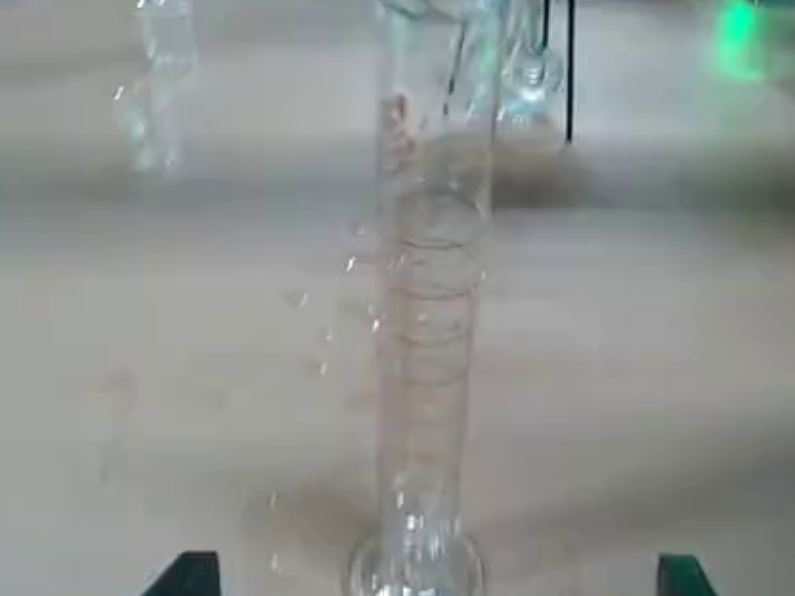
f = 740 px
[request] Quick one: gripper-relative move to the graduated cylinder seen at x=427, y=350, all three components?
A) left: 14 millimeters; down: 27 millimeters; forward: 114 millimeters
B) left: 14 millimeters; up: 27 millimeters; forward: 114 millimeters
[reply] B
